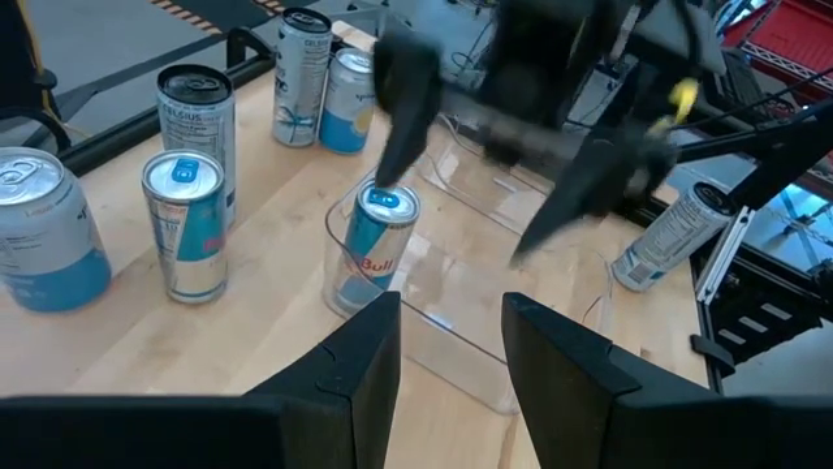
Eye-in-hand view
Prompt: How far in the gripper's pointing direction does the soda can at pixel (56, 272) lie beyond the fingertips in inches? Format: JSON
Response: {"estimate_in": 7.0}

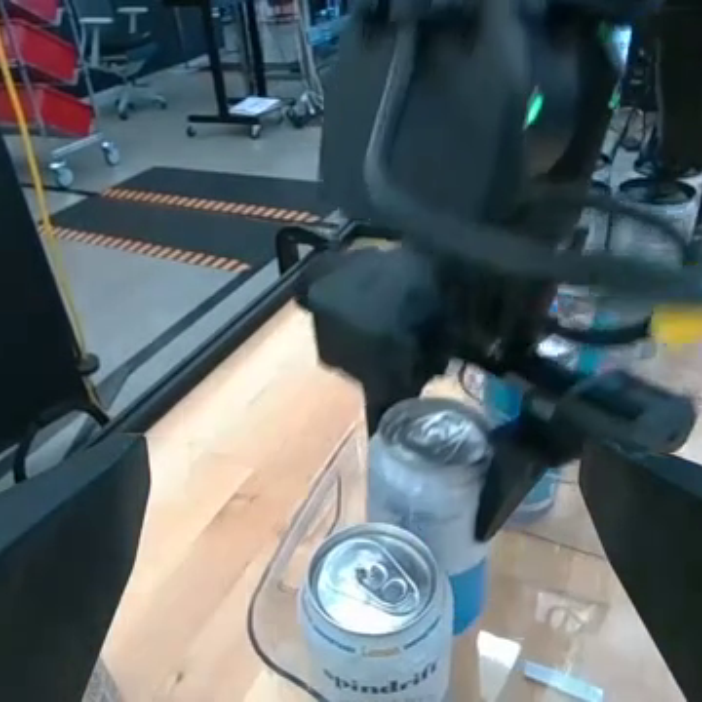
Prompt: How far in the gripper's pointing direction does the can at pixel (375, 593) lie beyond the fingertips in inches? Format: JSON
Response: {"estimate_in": 4.2}

